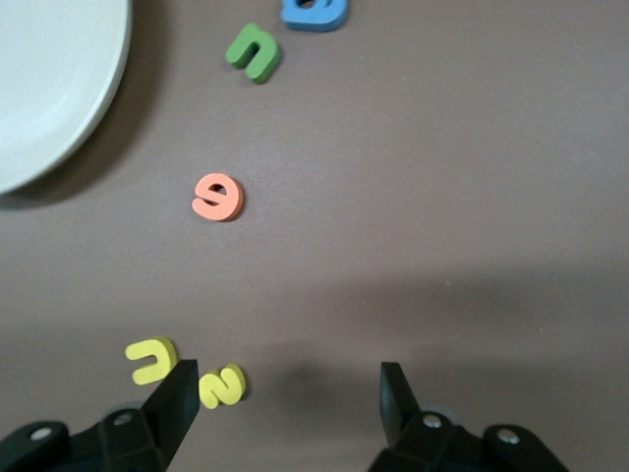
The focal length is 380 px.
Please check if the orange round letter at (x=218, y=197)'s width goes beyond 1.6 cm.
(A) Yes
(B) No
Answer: (A) Yes
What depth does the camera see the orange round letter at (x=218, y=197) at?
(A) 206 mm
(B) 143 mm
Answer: (A) 206 mm
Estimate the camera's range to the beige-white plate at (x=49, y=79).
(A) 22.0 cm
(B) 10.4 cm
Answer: (A) 22.0 cm
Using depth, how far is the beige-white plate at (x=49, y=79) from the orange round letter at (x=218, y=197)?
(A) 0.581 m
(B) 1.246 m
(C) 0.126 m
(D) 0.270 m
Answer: (C) 0.126 m
